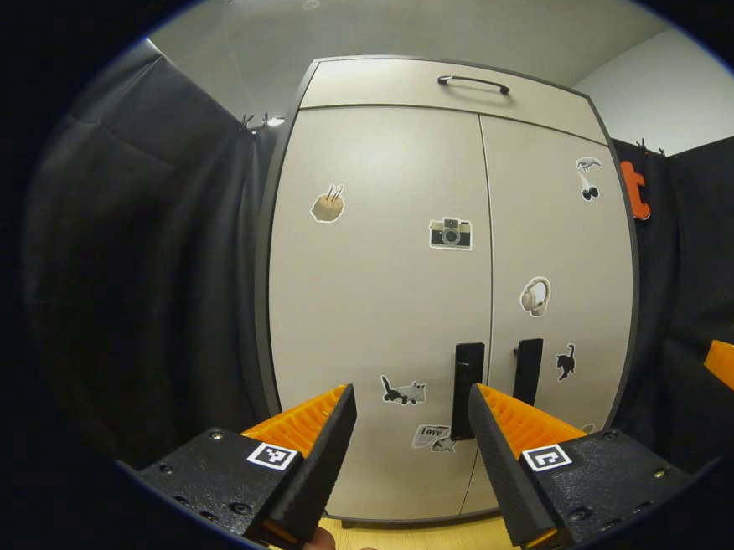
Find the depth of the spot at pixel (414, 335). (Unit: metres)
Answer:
Looks like 0.252 metres.
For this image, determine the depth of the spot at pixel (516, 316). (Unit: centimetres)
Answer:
Its depth is about 24.1 centimetres.
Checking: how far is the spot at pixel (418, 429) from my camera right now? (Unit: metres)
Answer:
Looks like 0.245 metres.
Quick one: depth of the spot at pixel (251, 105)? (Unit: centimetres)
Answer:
Close to 92.5 centimetres.
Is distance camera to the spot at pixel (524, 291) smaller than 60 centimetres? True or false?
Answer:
True.
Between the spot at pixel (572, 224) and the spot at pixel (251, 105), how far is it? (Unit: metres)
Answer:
About 1.334 metres apart.
